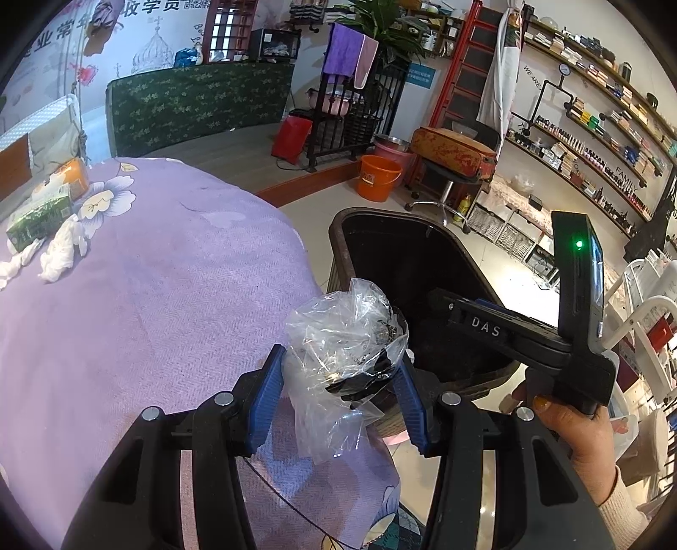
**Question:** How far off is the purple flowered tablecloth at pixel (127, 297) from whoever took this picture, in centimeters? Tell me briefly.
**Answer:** The purple flowered tablecloth at pixel (127, 297) lies at roughly 15.4 centimeters from the camera.

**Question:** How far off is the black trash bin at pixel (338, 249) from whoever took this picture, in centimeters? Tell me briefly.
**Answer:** The black trash bin at pixel (338, 249) lies at roughly 30.6 centimeters from the camera.

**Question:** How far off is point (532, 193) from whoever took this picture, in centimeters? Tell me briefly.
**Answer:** Point (532, 193) lies at roughly 154.2 centimeters from the camera.

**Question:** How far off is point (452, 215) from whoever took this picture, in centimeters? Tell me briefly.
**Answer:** Point (452, 215) lies at roughly 184.4 centimeters from the camera.

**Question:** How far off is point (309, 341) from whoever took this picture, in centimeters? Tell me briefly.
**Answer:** Point (309, 341) lies at roughly 10.8 centimeters from the camera.

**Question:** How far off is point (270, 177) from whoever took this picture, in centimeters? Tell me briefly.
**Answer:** Point (270, 177) lies at roughly 142.2 centimeters from the camera.

